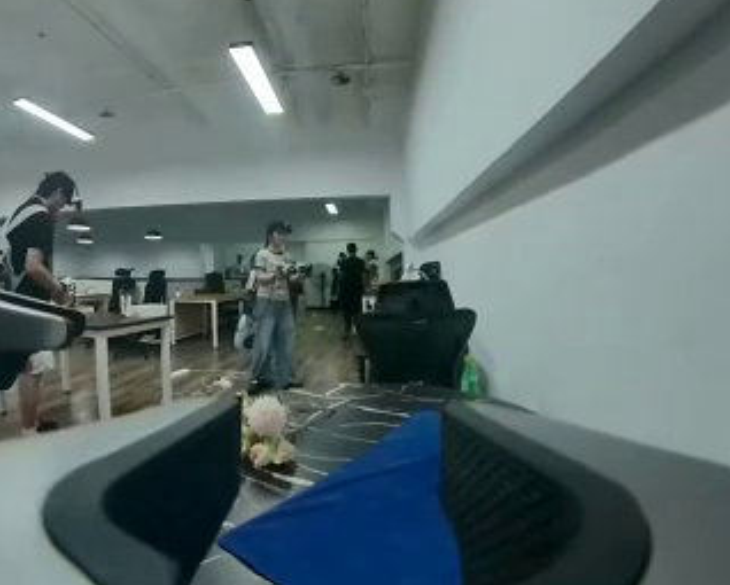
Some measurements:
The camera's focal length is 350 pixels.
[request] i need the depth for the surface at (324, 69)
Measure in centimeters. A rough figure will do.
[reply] Depth: 297 centimeters.
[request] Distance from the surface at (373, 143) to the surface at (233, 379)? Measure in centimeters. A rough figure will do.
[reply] Close to 343 centimeters.
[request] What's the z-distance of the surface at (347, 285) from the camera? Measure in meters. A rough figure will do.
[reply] Somewhere near 4.96 meters.
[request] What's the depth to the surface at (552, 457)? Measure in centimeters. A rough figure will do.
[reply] The camera is 6 centimeters from the surface at (552, 457).
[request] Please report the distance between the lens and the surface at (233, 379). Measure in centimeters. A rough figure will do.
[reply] Depth: 348 centimeters.
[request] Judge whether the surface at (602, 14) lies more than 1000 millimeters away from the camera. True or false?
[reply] False
